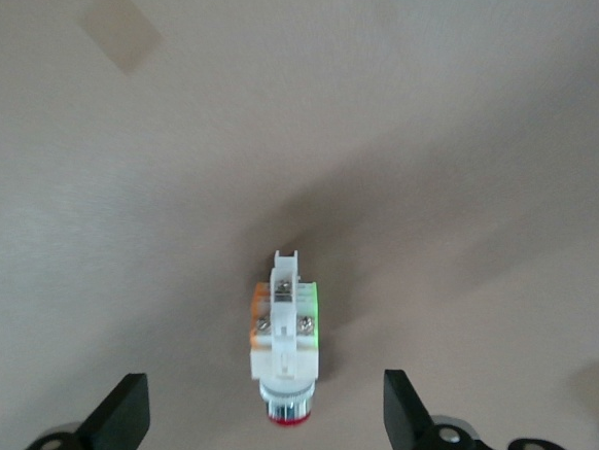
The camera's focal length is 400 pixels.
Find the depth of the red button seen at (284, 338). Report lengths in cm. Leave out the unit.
16.9

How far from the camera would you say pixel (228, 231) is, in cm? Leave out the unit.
19.1

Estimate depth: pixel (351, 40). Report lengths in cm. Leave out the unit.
16.7

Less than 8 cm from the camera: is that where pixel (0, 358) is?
no

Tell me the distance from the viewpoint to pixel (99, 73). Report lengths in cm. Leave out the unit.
17.1

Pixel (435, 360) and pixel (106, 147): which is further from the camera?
pixel (435, 360)

